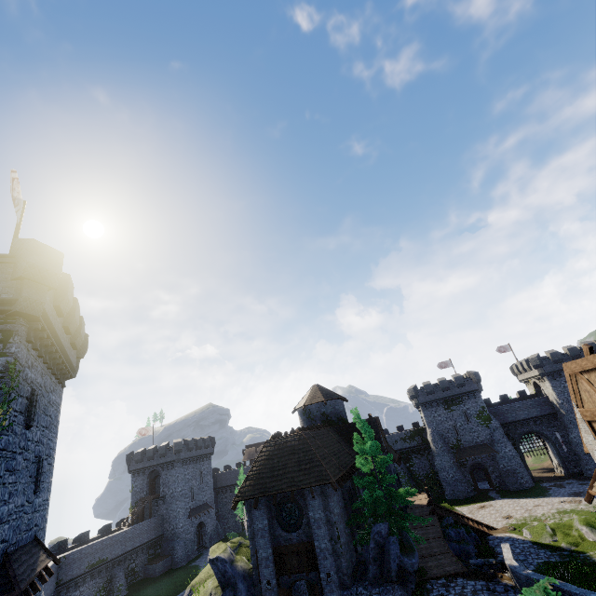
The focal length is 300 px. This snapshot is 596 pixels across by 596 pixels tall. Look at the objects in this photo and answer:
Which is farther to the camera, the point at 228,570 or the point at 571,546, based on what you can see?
the point at 571,546

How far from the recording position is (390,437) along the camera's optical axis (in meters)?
53.9

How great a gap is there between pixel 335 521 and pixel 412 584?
15.7ft

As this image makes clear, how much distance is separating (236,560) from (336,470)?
8.63 metres

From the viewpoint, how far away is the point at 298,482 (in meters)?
19.2

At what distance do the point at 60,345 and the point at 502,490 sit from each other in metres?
57.8

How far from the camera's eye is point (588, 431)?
11.0 m

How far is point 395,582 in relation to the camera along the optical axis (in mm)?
16203

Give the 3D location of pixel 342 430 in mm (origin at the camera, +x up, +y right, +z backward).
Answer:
(-13944, 4648, -31312)

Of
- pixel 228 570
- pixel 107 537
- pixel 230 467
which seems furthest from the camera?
pixel 230 467

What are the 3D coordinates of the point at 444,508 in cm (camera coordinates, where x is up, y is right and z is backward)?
(-2079, 1446, -2938)

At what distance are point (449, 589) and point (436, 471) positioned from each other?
40.6m

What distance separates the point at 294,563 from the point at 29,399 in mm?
17252

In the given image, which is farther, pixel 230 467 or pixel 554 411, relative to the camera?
pixel 230 467

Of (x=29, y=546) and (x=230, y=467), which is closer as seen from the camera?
(x=29, y=546)

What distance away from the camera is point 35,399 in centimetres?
1329

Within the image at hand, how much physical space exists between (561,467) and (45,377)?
67102 millimetres

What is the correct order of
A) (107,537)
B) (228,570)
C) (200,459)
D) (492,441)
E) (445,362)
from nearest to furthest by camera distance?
(228,570), (107,537), (492,441), (200,459), (445,362)

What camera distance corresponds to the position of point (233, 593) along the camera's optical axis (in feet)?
59.5

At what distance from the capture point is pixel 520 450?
47.9m

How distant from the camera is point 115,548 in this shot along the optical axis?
39625 millimetres

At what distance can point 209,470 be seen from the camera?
188 ft

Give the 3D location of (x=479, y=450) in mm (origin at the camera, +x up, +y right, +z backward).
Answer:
(-23822, 28339, -46625)
